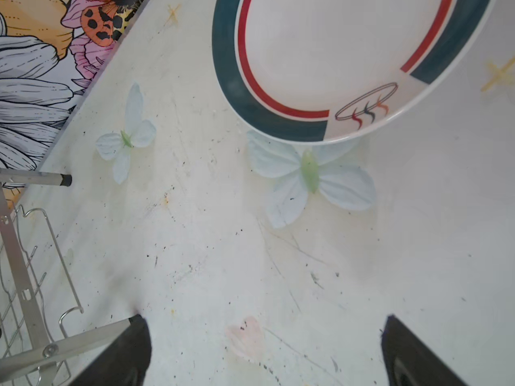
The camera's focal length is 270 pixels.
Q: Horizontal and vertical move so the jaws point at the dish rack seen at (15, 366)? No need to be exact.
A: Left: 19 cm and down: 12 cm.
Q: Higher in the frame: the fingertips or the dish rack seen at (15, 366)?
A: The fingertips.
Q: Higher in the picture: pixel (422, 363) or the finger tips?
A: The finger tips.
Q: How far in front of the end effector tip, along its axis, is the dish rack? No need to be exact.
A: About 6 cm.
